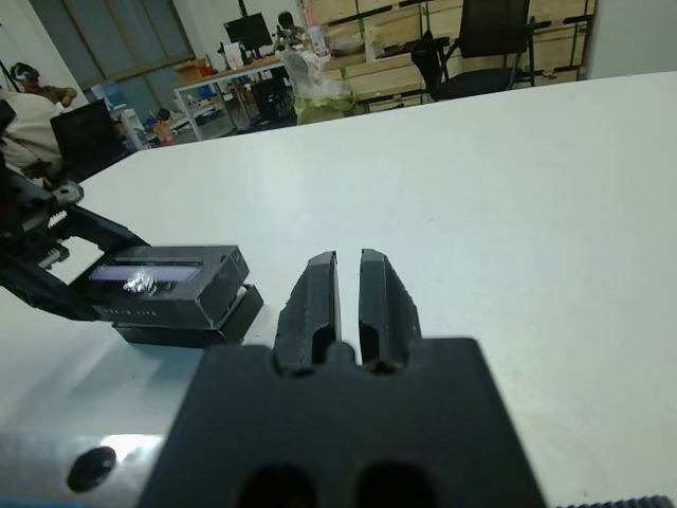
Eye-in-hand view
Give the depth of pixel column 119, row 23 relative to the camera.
3.557m.

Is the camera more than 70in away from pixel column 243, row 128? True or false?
True.

